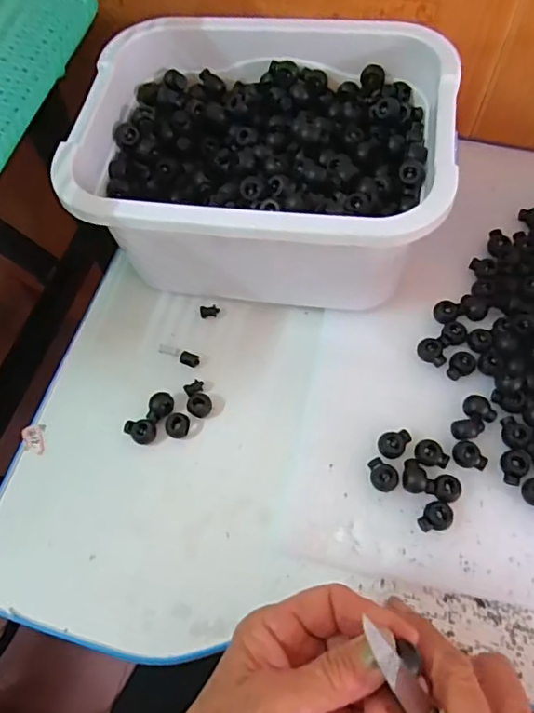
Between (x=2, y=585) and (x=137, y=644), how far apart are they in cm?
9.6

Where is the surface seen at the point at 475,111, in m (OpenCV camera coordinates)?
(0.187, -0.220, 0.492)

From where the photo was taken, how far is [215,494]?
1.241 ft

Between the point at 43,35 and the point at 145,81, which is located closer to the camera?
the point at 43,35

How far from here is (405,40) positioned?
38.8 cm

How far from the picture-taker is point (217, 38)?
0.41 metres

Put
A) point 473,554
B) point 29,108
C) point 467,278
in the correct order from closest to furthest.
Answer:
point 473,554 < point 29,108 < point 467,278

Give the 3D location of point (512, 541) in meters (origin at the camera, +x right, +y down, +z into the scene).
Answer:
(0.155, 0.116, 0.346)

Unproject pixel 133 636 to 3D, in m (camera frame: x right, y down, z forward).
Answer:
(-0.082, 0.173, 0.339)

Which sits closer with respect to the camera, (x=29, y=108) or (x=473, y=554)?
(x=473, y=554)

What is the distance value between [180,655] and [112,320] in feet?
0.80

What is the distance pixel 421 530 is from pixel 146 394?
0.696 feet

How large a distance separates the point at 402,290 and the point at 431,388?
0.271 ft

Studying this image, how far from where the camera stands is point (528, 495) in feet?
1.15

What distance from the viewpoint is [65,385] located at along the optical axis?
0.41 meters

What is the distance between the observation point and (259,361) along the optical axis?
42.1 centimetres

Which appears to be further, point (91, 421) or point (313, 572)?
point (91, 421)

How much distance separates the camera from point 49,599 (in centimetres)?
34.9

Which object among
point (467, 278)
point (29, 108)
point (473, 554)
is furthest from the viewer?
point (467, 278)

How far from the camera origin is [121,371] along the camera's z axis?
1.354 ft

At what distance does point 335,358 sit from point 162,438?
0.458ft

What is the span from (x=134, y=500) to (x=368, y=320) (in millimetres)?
215

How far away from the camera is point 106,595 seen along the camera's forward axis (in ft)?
1.15
